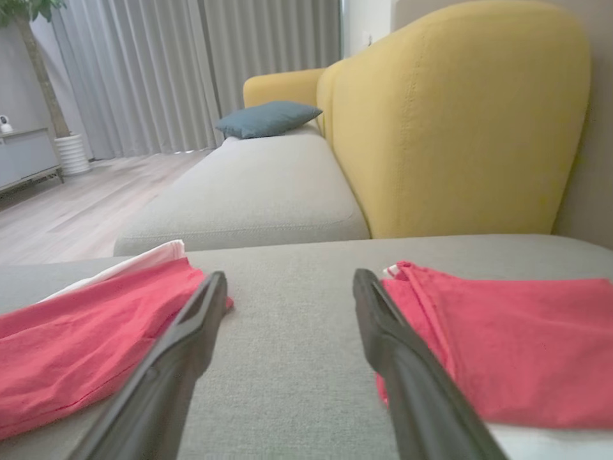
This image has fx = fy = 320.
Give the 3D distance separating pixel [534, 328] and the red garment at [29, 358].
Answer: 381 mm
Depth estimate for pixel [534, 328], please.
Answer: 228 mm
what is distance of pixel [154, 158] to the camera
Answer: 3530 mm
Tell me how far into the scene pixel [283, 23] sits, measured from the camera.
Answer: 3311 mm
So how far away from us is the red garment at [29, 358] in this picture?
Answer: 220 mm
